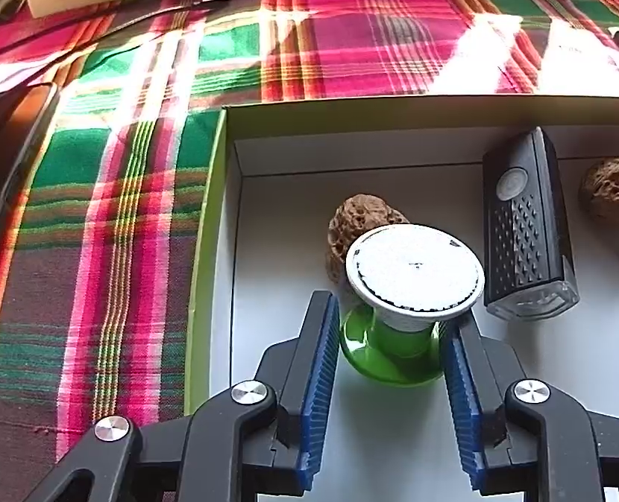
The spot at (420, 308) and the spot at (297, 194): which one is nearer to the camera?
spot at (420, 308)

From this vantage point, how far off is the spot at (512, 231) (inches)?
5.2

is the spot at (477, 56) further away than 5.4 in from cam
Yes

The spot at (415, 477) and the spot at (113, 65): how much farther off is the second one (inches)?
4.8

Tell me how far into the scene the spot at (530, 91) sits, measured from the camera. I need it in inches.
8.0

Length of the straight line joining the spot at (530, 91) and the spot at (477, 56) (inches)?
1.5

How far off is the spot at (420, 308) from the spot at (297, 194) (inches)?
3.3

